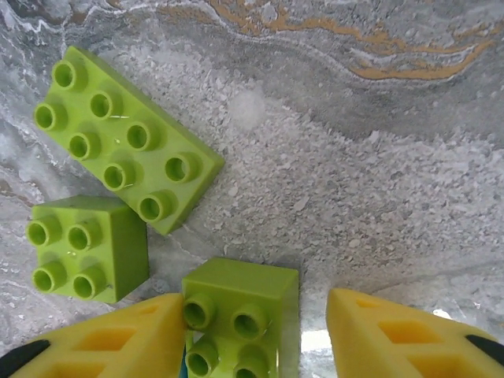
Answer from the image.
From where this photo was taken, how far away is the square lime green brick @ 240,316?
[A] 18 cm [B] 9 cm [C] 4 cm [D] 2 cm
B
